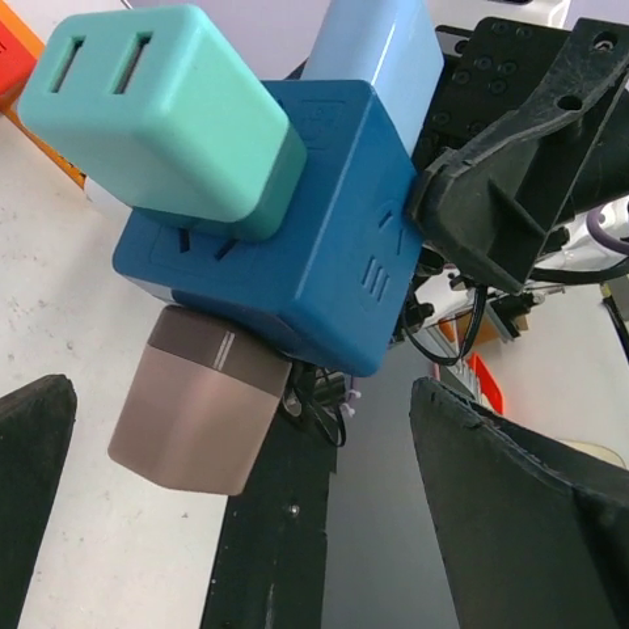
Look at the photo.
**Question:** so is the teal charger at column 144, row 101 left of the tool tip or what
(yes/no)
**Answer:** yes

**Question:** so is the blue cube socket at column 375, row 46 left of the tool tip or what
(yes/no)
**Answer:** no

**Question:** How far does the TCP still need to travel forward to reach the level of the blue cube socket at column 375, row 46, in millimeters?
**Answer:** The blue cube socket at column 375, row 46: 70 millimeters.

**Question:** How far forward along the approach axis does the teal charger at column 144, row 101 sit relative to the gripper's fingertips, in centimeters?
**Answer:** About 0.7 centimeters, forward only.

